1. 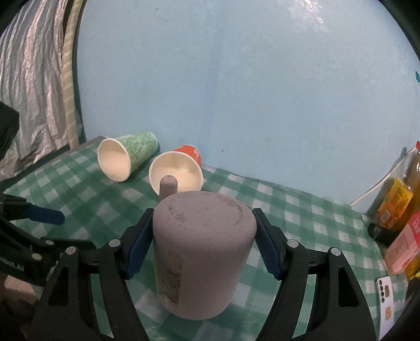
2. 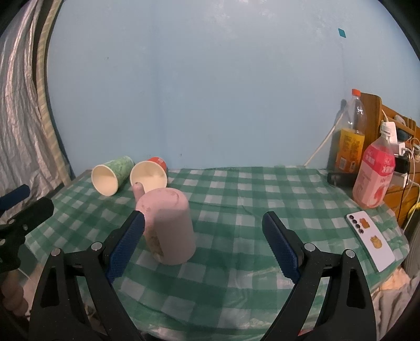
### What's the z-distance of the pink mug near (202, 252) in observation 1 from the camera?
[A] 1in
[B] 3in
[B]

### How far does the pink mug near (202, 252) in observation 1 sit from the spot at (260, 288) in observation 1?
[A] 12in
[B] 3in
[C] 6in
[C]

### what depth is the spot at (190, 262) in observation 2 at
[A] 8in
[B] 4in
[A]

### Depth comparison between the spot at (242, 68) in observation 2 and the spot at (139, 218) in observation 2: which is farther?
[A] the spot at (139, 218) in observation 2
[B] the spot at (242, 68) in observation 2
[B]

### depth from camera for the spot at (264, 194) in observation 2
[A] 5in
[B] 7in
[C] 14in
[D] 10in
[C]

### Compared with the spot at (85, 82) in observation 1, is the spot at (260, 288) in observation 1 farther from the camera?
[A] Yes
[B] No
[B]

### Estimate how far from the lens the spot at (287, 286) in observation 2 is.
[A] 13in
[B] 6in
[B]

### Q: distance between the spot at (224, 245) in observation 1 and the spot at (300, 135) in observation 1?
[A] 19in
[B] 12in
[B]

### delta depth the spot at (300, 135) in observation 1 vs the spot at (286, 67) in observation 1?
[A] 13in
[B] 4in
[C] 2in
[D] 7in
[C]

